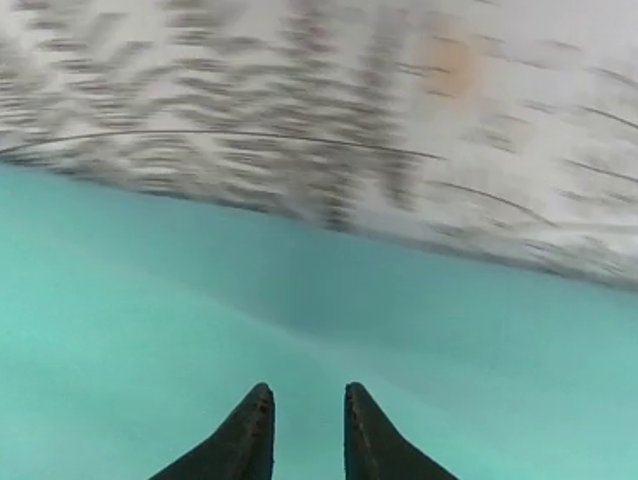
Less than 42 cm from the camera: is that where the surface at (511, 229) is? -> yes
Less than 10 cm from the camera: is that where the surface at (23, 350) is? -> no
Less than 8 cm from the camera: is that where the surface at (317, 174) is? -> no
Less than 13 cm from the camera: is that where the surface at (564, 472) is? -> no
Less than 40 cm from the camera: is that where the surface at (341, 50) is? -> yes
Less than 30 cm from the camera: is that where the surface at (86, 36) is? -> yes
